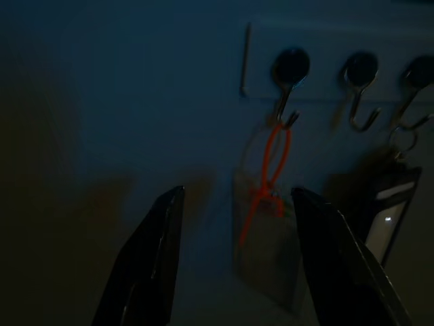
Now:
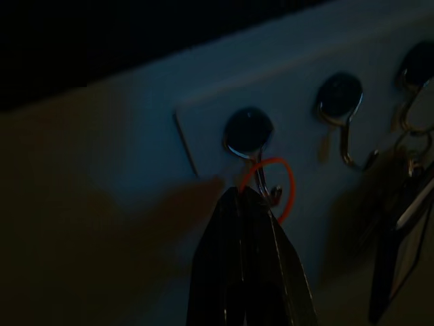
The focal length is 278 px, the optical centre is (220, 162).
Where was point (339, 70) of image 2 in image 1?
[365, 50]
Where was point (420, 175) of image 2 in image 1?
[402, 168]
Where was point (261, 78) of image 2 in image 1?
[314, 30]
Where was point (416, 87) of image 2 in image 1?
[414, 89]
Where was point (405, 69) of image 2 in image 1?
[410, 72]
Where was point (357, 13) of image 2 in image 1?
[387, 14]
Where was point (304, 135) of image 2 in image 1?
[328, 91]
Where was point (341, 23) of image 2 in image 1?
[375, 16]
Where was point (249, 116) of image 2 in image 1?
[297, 54]
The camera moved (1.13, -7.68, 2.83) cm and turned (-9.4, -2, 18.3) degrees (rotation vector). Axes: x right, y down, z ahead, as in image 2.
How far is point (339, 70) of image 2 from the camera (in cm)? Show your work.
In image 1: (365, 50)
Lens distortion: small
With the camera's turn undone = (365, 50) rotated by (9.4, 2, -18.3) degrees = (337, -58)
Shift in y = -58 - 70 = -128 px
Pixels from centre = -58 - 162 = -220 px
Depth = (focal length * move down - pixels from centre * move ahead) / shift = (278 * (-7.68) - (-220) * 2.83) / (-128) = (-2135.04 - (-622.6)) / (-128) = -1512.44 / (-128) = 11.8 cm
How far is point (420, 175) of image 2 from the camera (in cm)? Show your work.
In image 1: (402, 168)
Lens distortion: small
With the camera's turn undone = (402, 168) rotated by (9.4, 2, -18.3) degrees = (406, 60)
Shift in y = 60 - 175 = -115 px
Pixels from centre = 60 - 162 = -102 px
Depth = (focal length * move down - pixels from centre * move ahead) / shift = (278 * (-7.68) - (-102) * 2.83) / (-115) = (-2135.04 - (-288.66)) / (-115) = -1846.38 / (-115) = 16.1 cm
